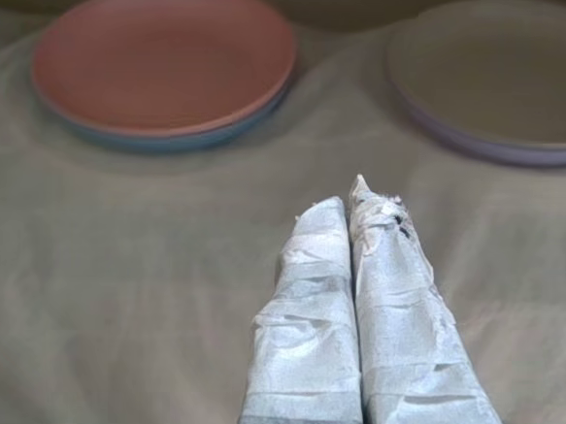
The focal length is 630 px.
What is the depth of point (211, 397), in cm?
48.5
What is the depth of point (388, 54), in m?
0.464
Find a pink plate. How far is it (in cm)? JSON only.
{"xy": [162, 61], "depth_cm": 49.9}
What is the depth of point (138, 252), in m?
0.414
